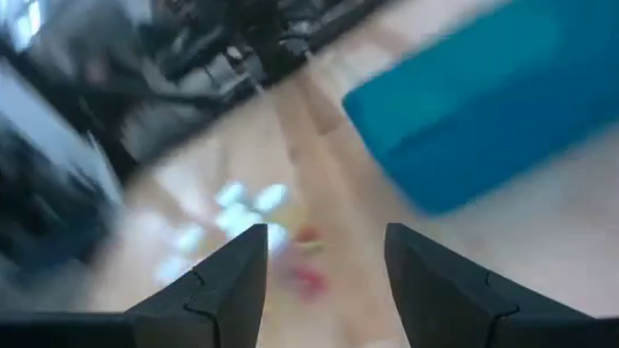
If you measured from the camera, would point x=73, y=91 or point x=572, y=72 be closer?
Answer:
point x=572, y=72
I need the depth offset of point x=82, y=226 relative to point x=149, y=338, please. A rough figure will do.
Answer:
27 in
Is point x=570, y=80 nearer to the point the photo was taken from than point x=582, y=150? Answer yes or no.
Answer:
no
